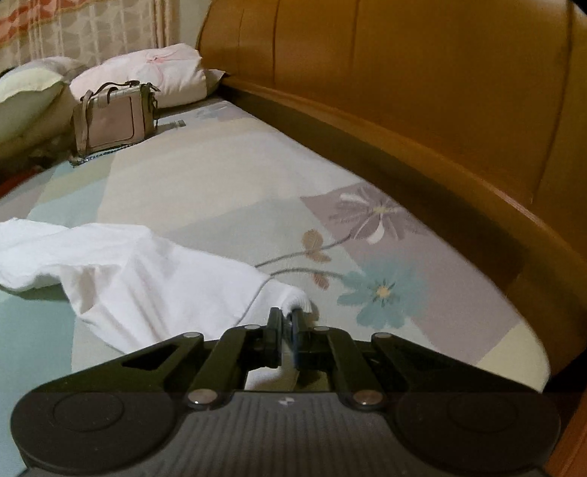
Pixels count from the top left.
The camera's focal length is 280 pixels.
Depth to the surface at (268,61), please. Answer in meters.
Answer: It's about 0.494 m away.
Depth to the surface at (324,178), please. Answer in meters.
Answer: It's about 0.317 m away.
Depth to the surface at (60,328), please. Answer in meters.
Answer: It's about 0.156 m away.
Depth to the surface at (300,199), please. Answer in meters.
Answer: It's about 0.284 m away.
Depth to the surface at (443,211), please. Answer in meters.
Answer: It's about 0.224 m away.
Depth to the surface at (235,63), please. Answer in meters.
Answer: It's about 0.676 m away.
